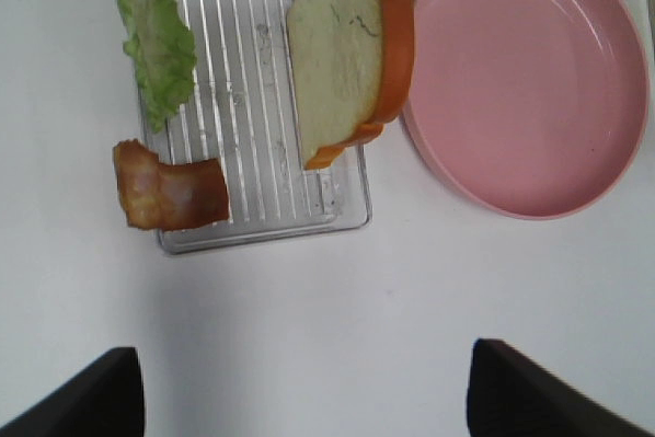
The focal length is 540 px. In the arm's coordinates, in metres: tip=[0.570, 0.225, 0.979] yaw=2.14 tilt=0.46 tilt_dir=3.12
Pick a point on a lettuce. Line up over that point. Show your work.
Lettuce: pixel (159, 44)
Spot straight below the gripper: (195, 291)
Error right in the image: about -0.027 m
Error up in the image: about 0.155 m
Image right, in the arm's axes = (cos(yaw), sin(yaw)) = (cos(2.14), sin(2.14)) = (-0.539, 0.842)
Image up, in the arm's axes = (-sin(yaw), cos(yaw)) = (-0.842, -0.539)
Move = error right * image right + error up * image up = -0.027 * (-0.539, 0.842) + 0.155 * (-0.842, -0.539) = (-0.116, -0.106) m
Target = tip + move = (0.570, 0.225) + (-0.116, -0.106) = (0.454, 0.119) m
Distance to move = sqrt((-0.116)^2 + (-0.106)^2) = 0.157 m
Lined up to begin with (within 0.02 m)? 0.157 >= 0.02, so no
